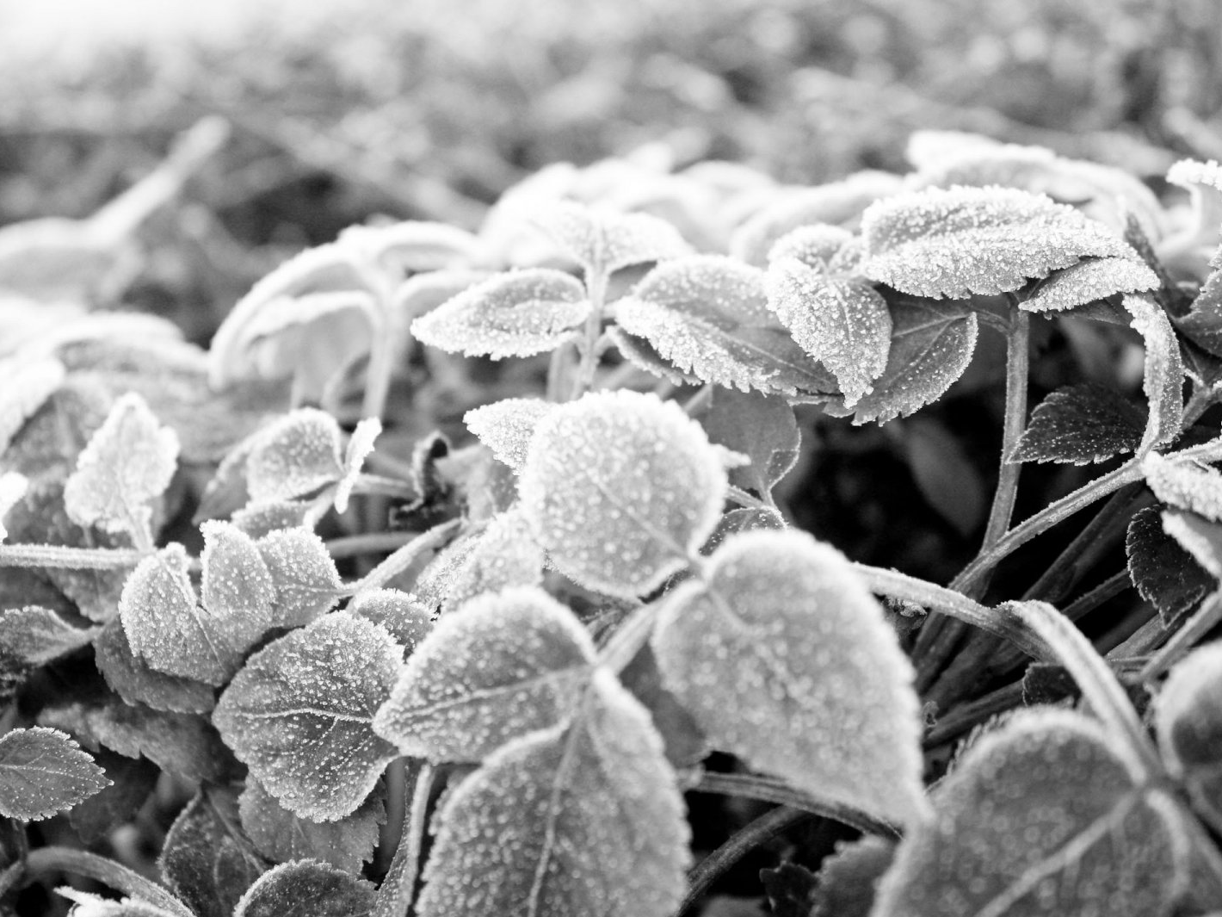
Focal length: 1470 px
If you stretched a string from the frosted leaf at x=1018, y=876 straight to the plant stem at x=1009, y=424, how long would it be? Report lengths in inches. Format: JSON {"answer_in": 3.8}
